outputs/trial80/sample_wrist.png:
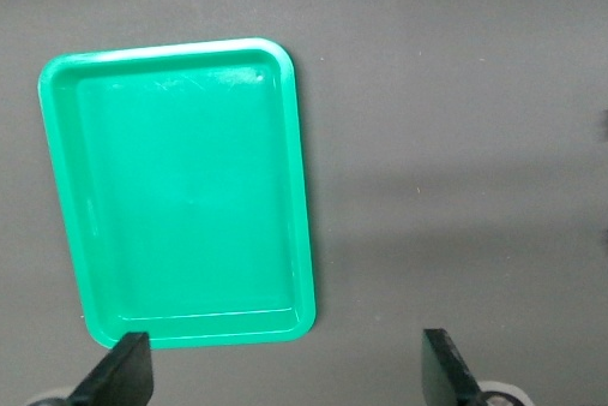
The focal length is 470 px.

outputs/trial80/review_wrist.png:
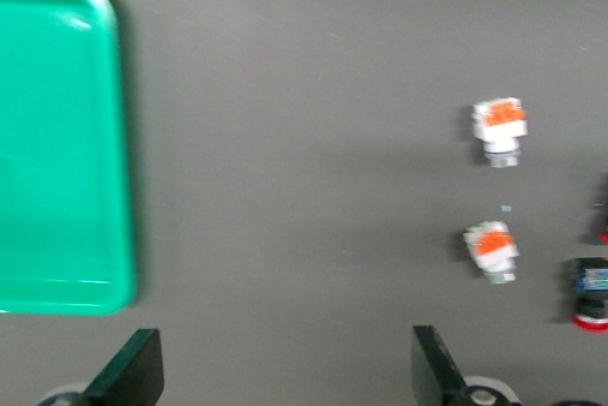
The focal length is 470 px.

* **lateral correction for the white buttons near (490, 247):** right
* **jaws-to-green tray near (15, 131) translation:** left 0.29 m, then up 0.09 m, then forward 0.30 m
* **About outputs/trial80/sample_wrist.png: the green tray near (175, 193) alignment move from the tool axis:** left 0.15 m, then up 0.02 m
